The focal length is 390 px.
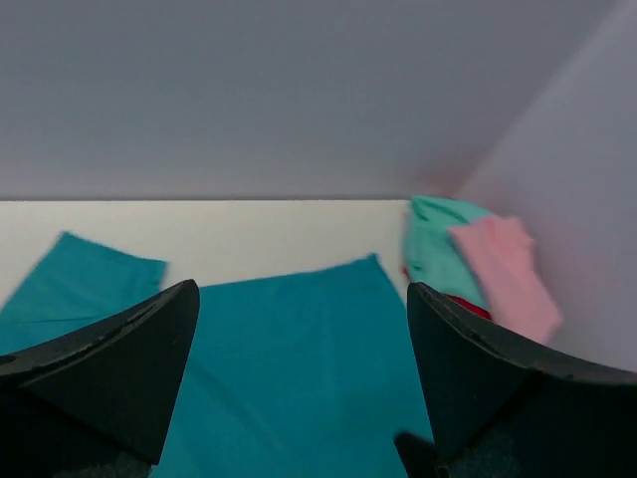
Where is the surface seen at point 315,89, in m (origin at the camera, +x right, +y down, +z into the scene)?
(-0.002, -0.208, 0.526)

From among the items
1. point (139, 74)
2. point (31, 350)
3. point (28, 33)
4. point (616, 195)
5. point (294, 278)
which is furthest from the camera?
point (616, 195)

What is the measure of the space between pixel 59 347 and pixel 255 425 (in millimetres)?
400

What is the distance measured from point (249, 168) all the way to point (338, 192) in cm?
20.0

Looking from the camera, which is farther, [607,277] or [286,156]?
[607,277]

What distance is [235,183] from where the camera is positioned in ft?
2.092

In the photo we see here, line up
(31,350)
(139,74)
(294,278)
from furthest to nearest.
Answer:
(294,278) > (139,74) > (31,350)

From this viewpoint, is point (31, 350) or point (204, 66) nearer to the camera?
point (31, 350)

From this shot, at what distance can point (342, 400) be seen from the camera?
493 millimetres

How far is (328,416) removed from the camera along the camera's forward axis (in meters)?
0.474

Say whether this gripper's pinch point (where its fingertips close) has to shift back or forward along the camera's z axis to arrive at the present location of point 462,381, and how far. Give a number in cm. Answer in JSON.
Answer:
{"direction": "back", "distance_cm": 5.7}

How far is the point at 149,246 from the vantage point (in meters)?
0.525

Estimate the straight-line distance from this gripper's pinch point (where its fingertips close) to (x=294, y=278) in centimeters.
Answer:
43.1

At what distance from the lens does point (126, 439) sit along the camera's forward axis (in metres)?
0.094

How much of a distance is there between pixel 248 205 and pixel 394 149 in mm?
277

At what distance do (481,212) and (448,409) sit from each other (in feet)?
2.278

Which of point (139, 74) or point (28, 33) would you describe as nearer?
point (28, 33)

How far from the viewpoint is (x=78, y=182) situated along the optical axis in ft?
1.759

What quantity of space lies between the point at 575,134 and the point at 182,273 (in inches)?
28.30

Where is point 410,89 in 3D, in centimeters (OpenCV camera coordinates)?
(14.1, -23.0, 58.1)

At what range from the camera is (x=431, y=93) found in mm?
601

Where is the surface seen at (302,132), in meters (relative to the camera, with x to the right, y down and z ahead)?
(-0.021, -0.166, 0.588)

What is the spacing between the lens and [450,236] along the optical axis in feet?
2.248

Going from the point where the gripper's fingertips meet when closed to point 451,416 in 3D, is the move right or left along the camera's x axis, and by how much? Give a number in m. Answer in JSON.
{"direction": "right", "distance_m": 0.040}

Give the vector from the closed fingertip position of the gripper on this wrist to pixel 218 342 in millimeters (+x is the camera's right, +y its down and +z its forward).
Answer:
(-115, 104, 331)

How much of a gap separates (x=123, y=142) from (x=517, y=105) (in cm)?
64.9

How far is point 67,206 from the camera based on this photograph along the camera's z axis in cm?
51.4
